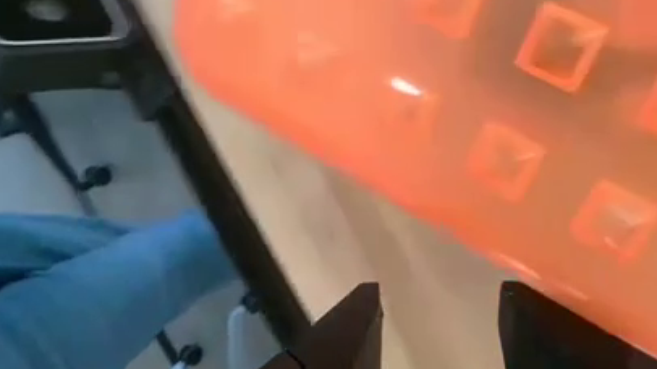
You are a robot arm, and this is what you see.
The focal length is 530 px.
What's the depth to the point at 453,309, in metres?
0.158 m
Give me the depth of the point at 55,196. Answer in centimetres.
166.7 cm
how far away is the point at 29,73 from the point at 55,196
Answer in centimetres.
165.6 cm
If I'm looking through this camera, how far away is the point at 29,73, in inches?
6.8 in
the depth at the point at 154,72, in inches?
7.9 in
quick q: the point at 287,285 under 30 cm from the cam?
yes
